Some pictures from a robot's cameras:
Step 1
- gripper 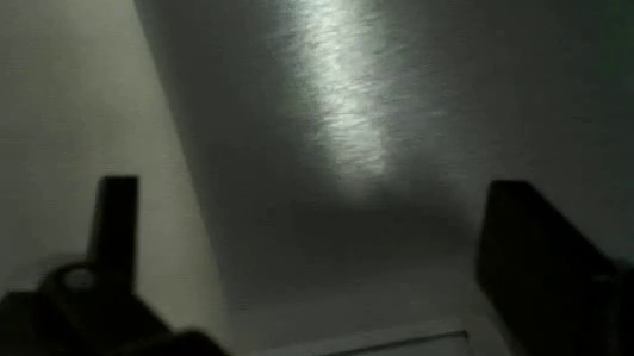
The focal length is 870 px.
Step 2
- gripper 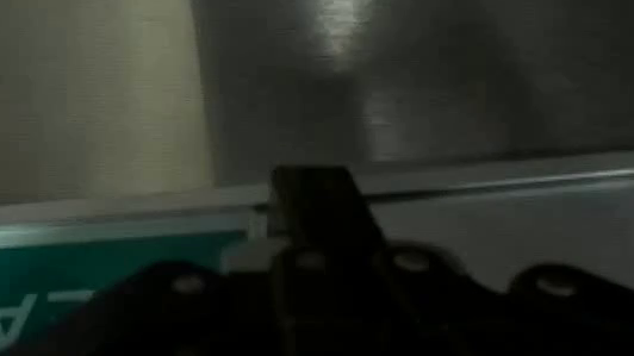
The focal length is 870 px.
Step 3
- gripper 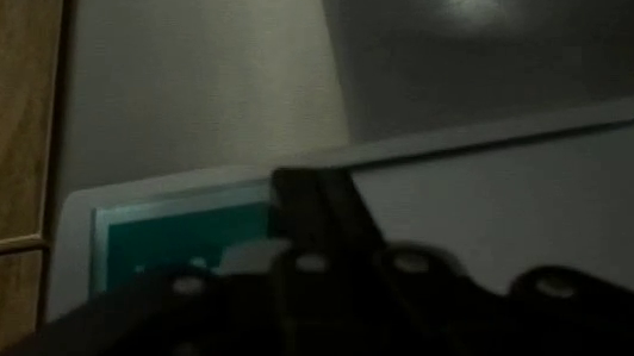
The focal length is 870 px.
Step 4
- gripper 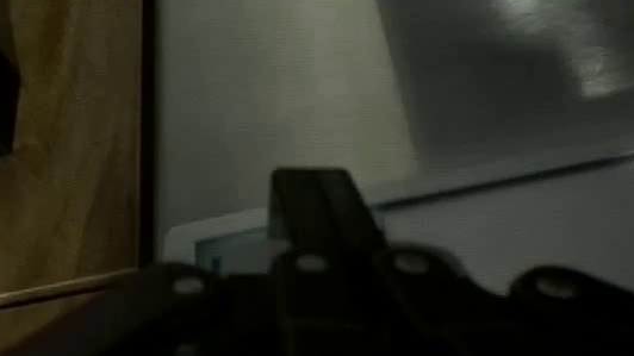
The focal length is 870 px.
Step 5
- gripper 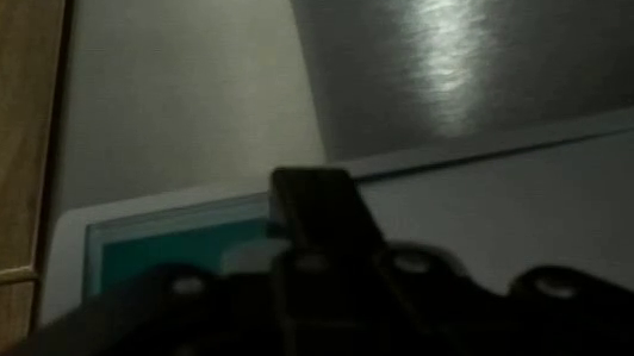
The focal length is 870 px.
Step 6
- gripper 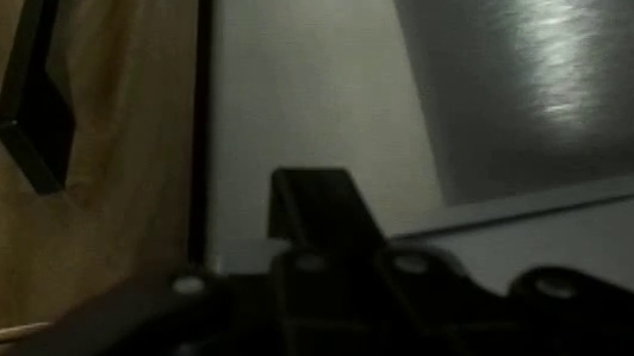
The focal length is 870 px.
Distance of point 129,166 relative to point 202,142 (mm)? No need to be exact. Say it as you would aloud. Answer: twenty-six millimetres
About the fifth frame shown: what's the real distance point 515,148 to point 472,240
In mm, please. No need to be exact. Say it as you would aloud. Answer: twenty-five millimetres
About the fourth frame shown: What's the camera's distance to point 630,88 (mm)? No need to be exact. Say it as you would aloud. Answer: two hundred nine millimetres
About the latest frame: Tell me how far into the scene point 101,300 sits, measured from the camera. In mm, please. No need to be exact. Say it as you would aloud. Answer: one hundred fifteen millimetres
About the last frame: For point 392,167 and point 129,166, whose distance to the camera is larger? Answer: point 129,166
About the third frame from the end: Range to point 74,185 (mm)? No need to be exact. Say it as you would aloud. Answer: two hundred fifty-seven millimetres
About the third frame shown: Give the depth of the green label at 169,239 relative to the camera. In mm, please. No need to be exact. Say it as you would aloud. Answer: one hundred ninety-one millimetres
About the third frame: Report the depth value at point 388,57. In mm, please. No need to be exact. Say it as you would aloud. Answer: two hundred seventeen millimetres
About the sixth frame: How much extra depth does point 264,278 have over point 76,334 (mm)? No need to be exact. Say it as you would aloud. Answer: thirty millimetres
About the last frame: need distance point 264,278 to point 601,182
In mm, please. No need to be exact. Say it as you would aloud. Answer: ninety-five millimetres
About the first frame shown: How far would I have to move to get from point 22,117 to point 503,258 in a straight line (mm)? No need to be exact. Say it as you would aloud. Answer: two hundred twenty millimetres
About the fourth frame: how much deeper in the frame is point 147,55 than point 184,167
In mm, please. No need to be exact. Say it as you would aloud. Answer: fifty-four millimetres
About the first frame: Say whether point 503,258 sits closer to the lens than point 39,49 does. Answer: yes
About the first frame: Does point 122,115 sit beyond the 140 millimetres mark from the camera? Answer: yes
